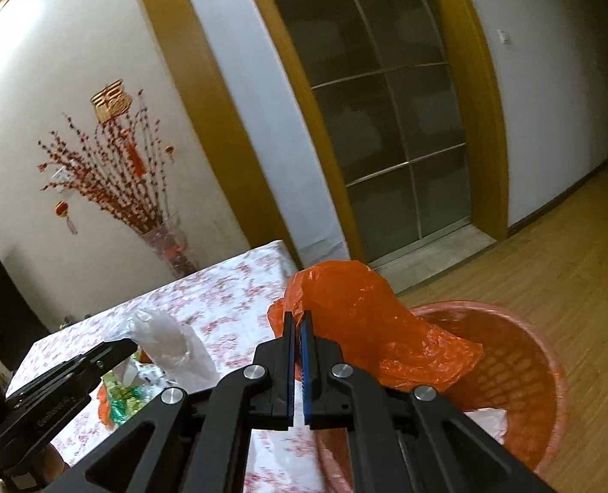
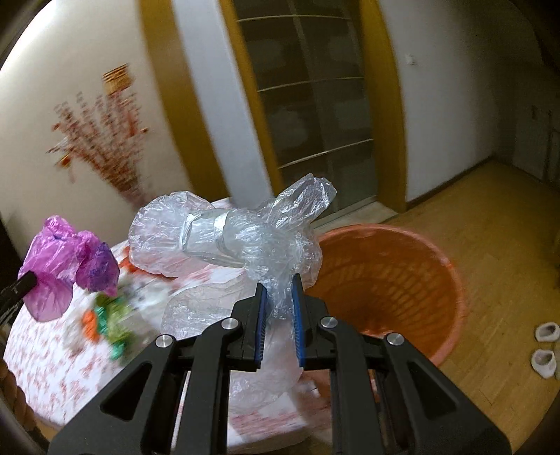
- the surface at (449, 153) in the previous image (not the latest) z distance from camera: 129 centimeters
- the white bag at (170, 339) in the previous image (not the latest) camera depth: 17 centimeters
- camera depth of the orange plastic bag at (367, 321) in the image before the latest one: 14 centimeters
